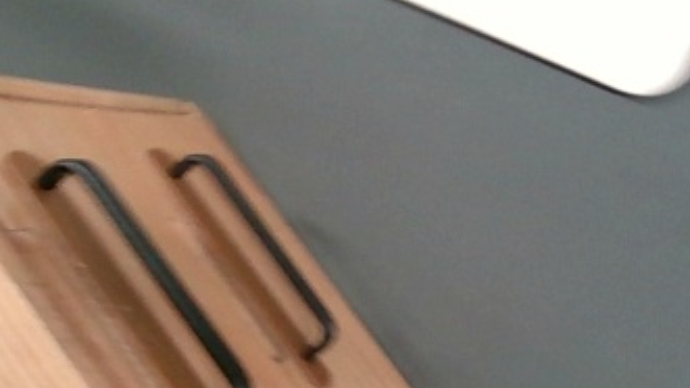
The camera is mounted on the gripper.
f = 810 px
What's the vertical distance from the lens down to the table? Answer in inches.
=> 24.8 in
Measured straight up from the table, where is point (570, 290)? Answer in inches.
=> 0.0 in
